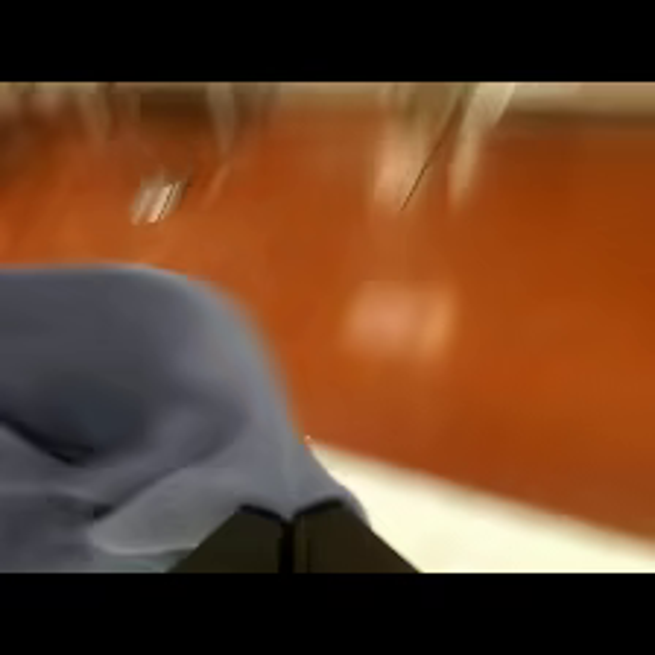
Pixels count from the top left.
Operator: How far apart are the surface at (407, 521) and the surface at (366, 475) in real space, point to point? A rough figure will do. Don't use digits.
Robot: three inches
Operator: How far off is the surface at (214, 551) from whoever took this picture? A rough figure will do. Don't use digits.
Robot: six inches
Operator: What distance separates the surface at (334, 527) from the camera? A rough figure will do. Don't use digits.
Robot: six inches
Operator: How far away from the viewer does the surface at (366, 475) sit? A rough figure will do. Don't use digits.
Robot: thirty-one inches
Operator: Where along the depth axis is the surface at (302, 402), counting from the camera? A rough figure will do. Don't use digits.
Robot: thirty-four inches
